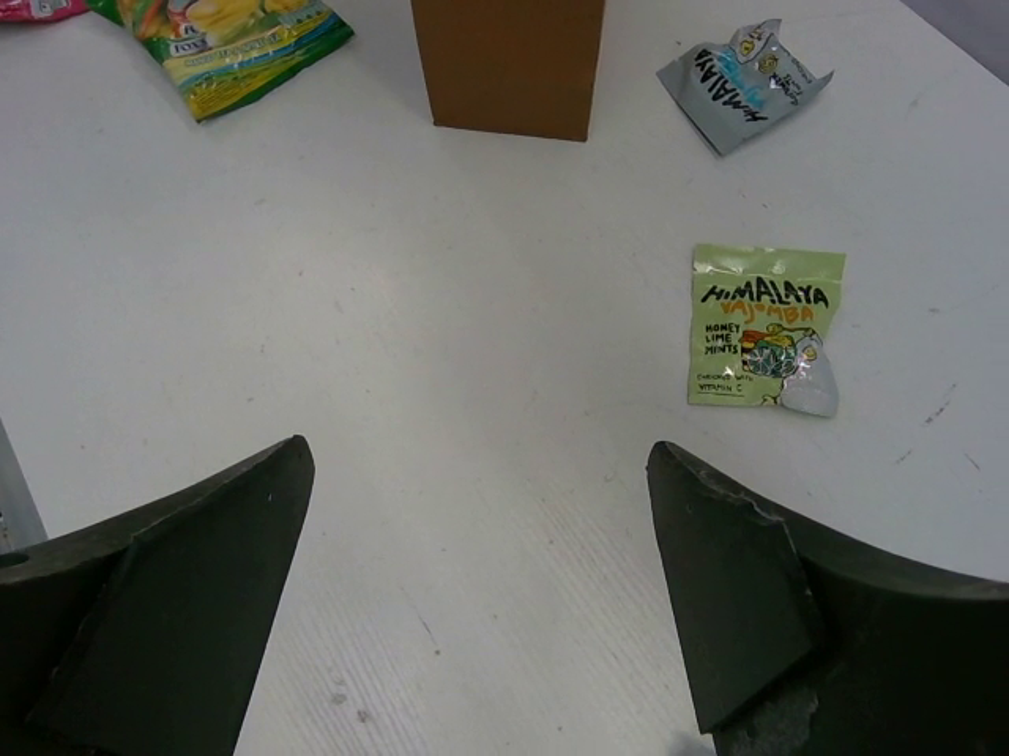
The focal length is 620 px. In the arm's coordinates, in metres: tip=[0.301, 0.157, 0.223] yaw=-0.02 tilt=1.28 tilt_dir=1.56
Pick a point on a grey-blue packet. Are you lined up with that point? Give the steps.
Grey-blue packet: at (740, 76)
Going straight down, the gripper lands at: (494, 560)
Error right in the image: about 0.168 m
Error up in the image: about 0.329 m
Image right, in the arm's axes = (cos(yaw), sin(yaw)) = (cos(-0.02), sin(-0.02)) = (1.000, -0.020)
Image up, in the arm's axes = (-sin(yaw), cos(yaw)) = (0.020, 1.000)
Move = error right * image right + error up * image up = 0.168 * (1.000, -0.020) + 0.329 * (0.020, 1.000) = (0.175, 0.326) m
Goal = tip + move = (0.301, 0.157) + (0.175, 0.326) = (0.476, 0.483) m
Distance to move = sqrt(0.175^2 + 0.326^2) = 0.370 m
Lined up (within 0.02 m)? 0.370 >= 0.02, so no
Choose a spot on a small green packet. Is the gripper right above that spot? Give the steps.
Small green packet: at (765, 323)
Going straight down, the gripper lands at: (494, 560)
Error right in the image: about 0.161 m
Error up in the image: about 0.138 m
Image right, in the arm's axes = (cos(yaw), sin(yaw)) = (cos(-0.02), sin(-0.02)) = (1.000, -0.020)
Image up, in the arm's axes = (-sin(yaw), cos(yaw)) = (0.020, 1.000)
Move = error right * image right + error up * image up = 0.161 * (1.000, -0.020) + 0.138 * (0.020, 1.000) = (0.164, 0.135) m
Goal = tip + move = (0.301, 0.157) + (0.164, 0.135) = (0.465, 0.292) m
Distance to move = sqrt(0.164^2 + 0.135^2) = 0.212 m
Lined up (within 0.02 m)? 0.212 >= 0.02, so no
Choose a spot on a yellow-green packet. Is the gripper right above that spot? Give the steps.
Yellow-green packet: at (238, 38)
Going straight down, the gripper lands at: (494, 560)
Error right in the image: about -0.191 m
Error up in the image: about 0.358 m
Image right, in the arm's axes = (cos(yaw), sin(yaw)) = (cos(-0.02), sin(-0.02)) = (1.000, -0.020)
Image up, in the arm's axes = (-sin(yaw), cos(yaw)) = (0.020, 1.000)
Move = error right * image right + error up * image up = -0.191 * (1.000, -0.020) + 0.358 * (0.020, 1.000) = (-0.184, 0.362) m
Goal = tip + move = (0.301, 0.157) + (-0.184, 0.362) = (0.117, 0.519) m
Distance to move = sqrt((-0.184)^2 + 0.362^2) = 0.406 m
Lined up (within 0.02 m)? 0.406 >= 0.02, so no
